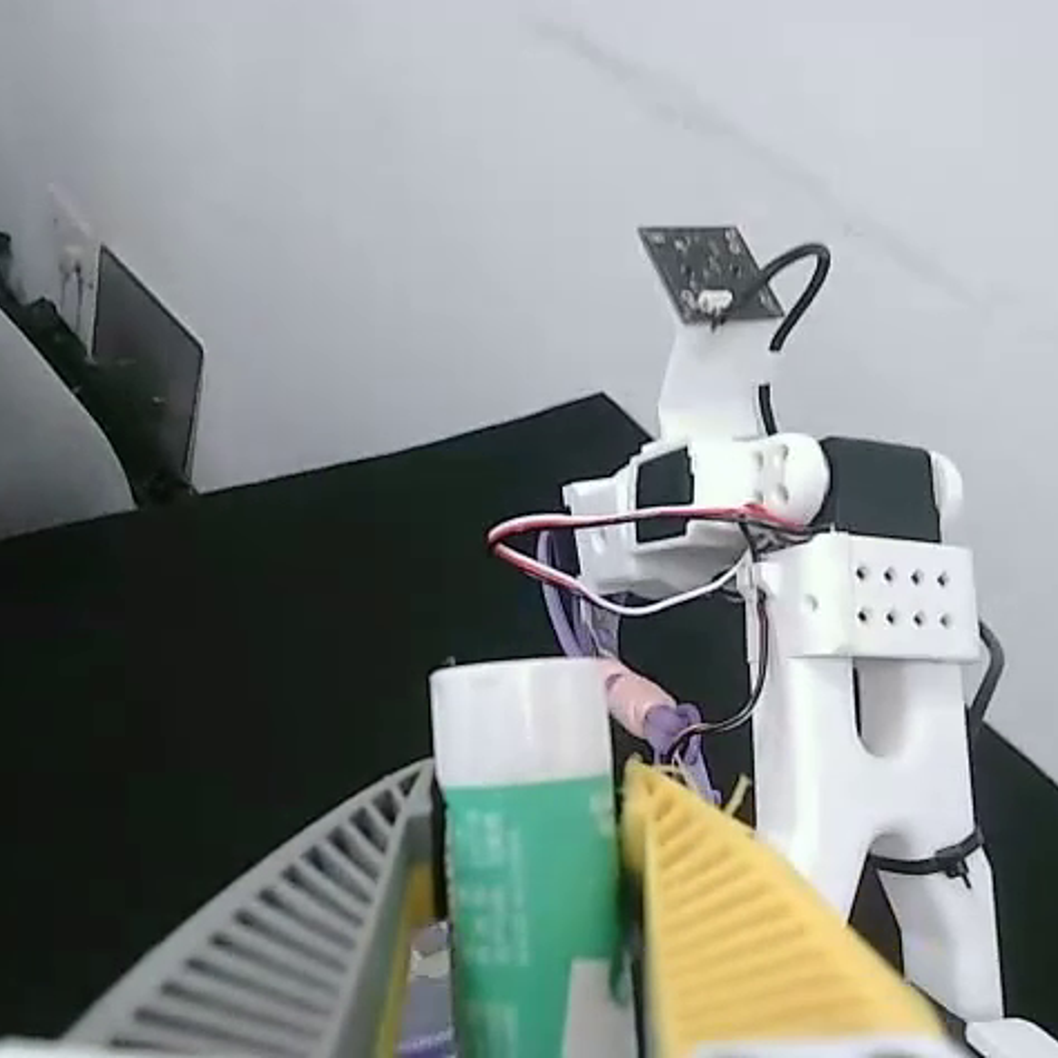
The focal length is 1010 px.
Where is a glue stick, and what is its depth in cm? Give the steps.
Location: (521, 724)
Opposite edges: (450, 868), (617, 855)
Size in pixels = √((617 − 450)² + (868 − 855)²) = 168 px
Physical size ≈ 1.9 cm
Distance from the camera = focal length × physical size / size in pixels = 1010 × 1.9 / 168 = 11.4 cm
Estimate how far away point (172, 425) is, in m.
1.334
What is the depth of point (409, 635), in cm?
55.4
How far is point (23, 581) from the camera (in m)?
0.510
